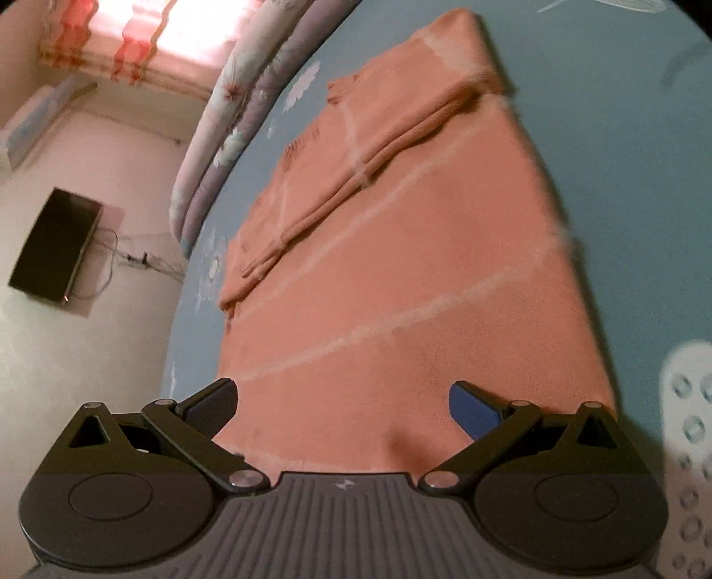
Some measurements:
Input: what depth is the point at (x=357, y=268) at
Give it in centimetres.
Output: The depth is 22.8 centimetres.
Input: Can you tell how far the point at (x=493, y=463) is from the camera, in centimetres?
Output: Roughly 6.1 centimetres.
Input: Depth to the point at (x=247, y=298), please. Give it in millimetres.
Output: I'd estimate 440 millimetres.
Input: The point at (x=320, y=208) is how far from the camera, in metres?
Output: 0.299 metres from the camera.
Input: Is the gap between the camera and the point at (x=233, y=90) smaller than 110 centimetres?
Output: yep
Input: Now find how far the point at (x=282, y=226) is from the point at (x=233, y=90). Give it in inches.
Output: Just about 28.3 inches.
